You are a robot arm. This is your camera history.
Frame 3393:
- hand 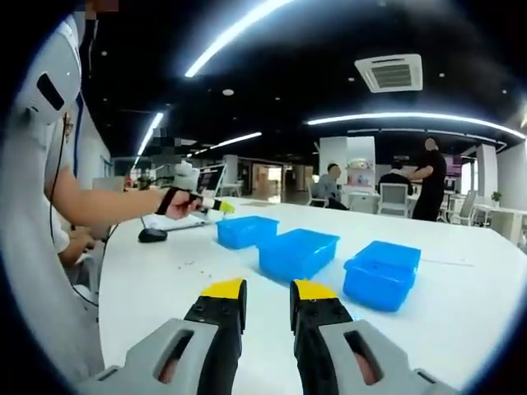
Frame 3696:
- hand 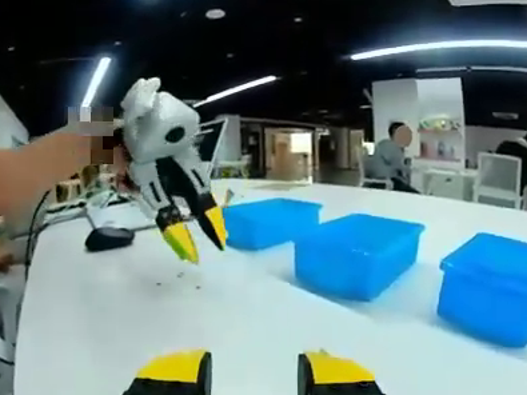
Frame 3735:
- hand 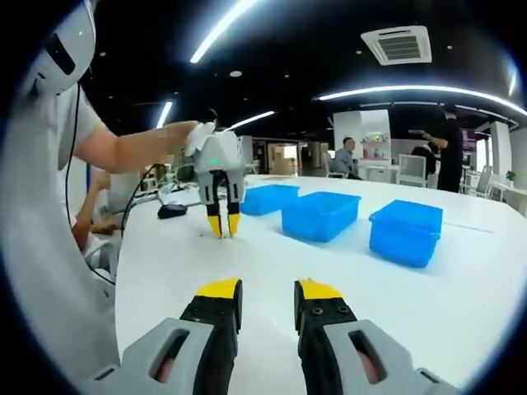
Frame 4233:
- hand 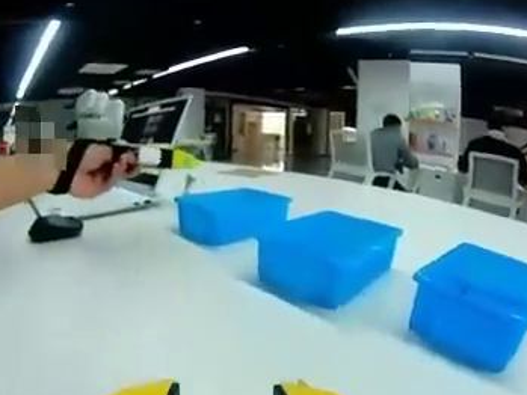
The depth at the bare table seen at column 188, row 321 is 0.26 meters.
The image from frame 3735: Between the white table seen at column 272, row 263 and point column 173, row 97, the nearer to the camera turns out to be the white table seen at column 272, row 263.
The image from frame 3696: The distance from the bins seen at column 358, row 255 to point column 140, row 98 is 0.27 meters.
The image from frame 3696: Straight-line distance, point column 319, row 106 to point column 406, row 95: 1.58 meters.
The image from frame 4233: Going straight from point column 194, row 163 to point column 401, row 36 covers 4.60 meters.
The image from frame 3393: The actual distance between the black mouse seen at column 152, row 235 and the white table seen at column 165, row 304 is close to 0.31 meters.
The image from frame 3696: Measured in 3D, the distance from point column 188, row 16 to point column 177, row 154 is 3.34 meters.
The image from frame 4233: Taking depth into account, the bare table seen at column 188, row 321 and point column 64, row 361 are 0.11 meters apart.
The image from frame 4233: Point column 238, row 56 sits 4.53 meters from the camera.
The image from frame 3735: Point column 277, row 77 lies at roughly 2.84 meters from the camera.
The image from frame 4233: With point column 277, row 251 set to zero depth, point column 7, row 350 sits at -0.16 meters.
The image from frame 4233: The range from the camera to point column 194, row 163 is 0.47 meters.
